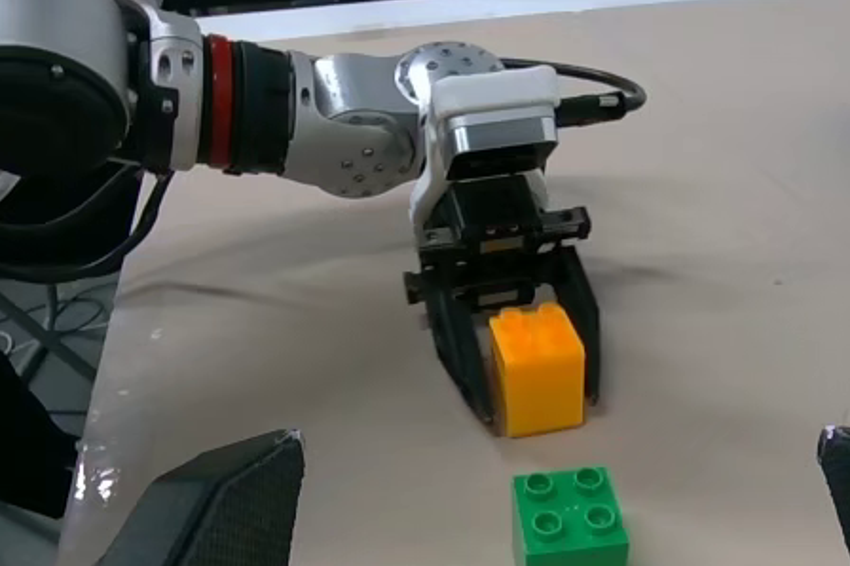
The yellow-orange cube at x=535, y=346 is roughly 36 mm across.
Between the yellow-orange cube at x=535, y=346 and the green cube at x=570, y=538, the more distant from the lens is the yellow-orange cube.
